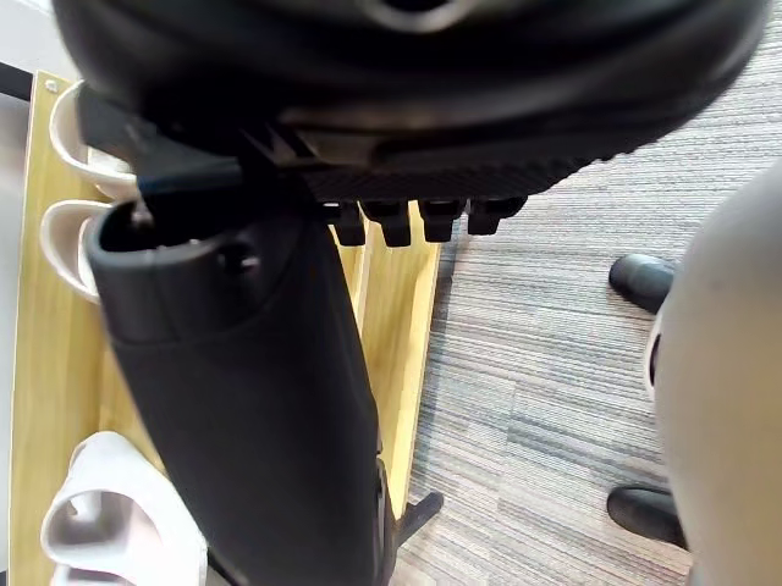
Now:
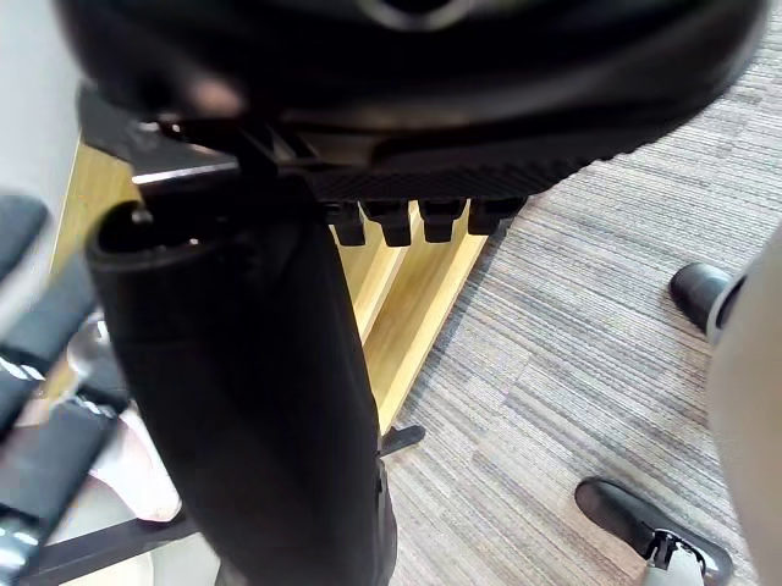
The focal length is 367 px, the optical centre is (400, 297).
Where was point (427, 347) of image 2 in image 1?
[415, 407]
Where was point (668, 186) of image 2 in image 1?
[574, 197]
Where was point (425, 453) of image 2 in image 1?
[450, 519]
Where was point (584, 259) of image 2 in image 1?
[528, 281]
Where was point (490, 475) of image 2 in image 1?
[521, 520]
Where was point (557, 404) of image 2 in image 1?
[557, 424]
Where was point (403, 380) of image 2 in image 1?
[403, 448]
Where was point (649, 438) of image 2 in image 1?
[652, 429]
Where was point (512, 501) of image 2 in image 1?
[552, 540]
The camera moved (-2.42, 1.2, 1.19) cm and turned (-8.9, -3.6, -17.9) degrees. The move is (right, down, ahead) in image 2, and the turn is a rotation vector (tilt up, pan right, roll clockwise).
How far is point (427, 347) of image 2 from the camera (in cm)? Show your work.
Same point in image 1: (415, 407)
Lens distortion: small
Corrected for the turn = (415, 407) rotated by (8.9, 3.6, 17.9) degrees = (412, 351)
Shift in x = 412 − 427 = -15 px
Pixels from centre = 412 − 400 = 12 px
Depth = (focal length × move right − pixels from centre × move ahead) / shift = (367 × (-2.42) − 12 × 1.19) / (-15) = (-888.14 − 14.28) / (-15) = -902.42 / (-15) = 60.2 cm
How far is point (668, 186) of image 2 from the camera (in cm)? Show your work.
Same point in image 1: (574, 197)
Lens distortion: small
Corrected for the turn = (574, 197) rotated by (8.9, 3.6, 17.9) degrees = (645, 197)
Shift in x = 645 − 668 = -23 px
Pixels from centre = 645 − 400 = 245 px
Depth = (focal length × move right − pixels from centre × move ahead) / shift = (367 × (-2.42) − 245 × 1.19) / (-23) = (-888.14 − 291.55) / (-23) = -1179.69 / (-23) = 51.3 cm
